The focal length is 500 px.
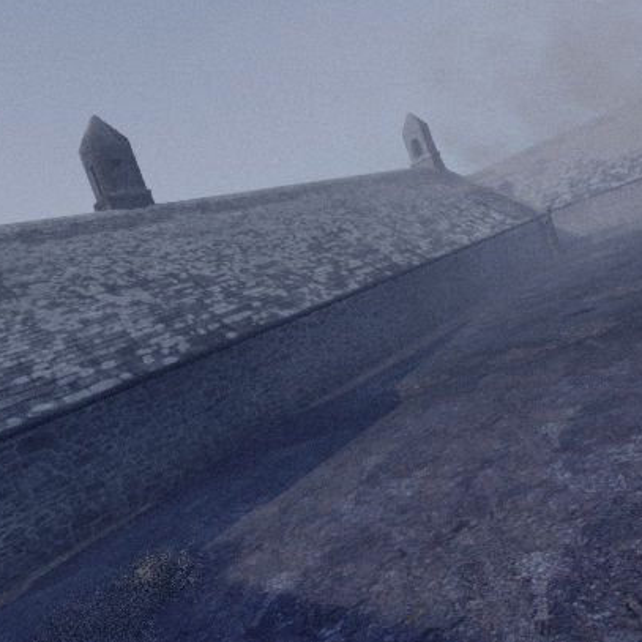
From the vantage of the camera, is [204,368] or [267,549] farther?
[204,368]

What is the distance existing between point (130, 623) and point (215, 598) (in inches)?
43.6

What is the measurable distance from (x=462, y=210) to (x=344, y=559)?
84.4 ft

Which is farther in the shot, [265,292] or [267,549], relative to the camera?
[265,292]

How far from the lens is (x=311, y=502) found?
895 centimetres

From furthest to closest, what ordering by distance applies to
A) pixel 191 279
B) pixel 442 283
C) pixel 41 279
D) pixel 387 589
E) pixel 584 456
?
1. pixel 442 283
2. pixel 191 279
3. pixel 41 279
4. pixel 584 456
5. pixel 387 589

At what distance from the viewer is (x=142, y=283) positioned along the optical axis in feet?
54.2

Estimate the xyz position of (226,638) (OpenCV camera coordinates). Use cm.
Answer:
(-106, 362, 617)

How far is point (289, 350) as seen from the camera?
645 inches

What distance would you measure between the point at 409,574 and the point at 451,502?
147 cm

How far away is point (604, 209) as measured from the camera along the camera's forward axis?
37.3 metres

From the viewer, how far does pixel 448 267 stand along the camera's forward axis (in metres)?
23.5

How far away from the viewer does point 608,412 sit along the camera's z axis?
7.76 m

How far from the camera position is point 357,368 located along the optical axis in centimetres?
1823

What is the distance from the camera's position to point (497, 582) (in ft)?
17.0

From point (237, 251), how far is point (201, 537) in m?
12.3

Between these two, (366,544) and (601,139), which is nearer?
(366,544)

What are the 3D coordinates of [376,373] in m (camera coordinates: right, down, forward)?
(1.96, 1.75, 17.44)

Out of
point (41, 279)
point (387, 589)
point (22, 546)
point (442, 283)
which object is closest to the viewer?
point (387, 589)

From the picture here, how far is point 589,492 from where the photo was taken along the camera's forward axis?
235 inches

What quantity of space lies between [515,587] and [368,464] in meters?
4.72

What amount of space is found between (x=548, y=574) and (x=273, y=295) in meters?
13.3

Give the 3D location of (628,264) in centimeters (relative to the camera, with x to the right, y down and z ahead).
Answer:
(1249, -232, 1948)
